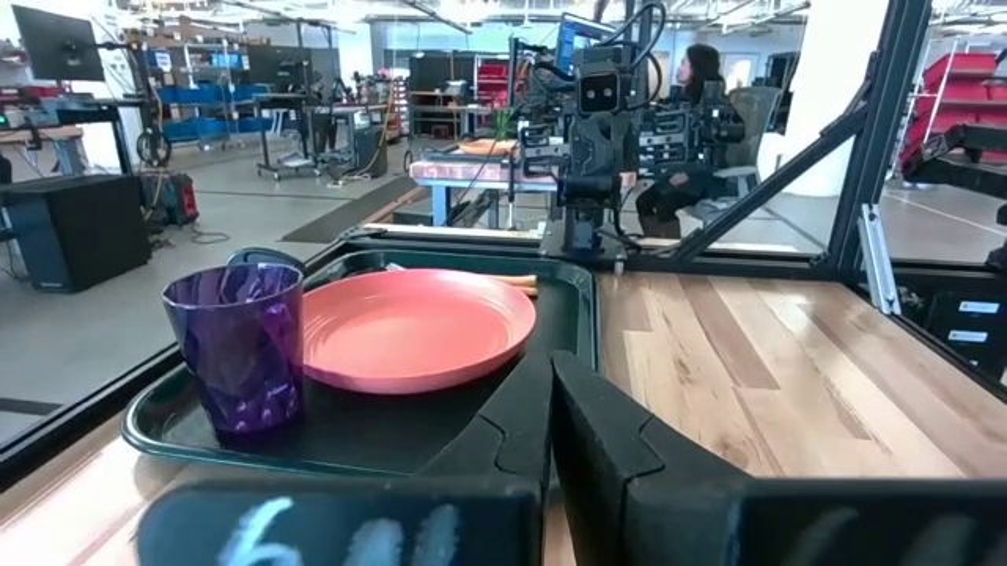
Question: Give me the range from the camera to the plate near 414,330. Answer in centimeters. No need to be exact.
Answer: 54

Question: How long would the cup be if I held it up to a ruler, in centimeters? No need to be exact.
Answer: 13

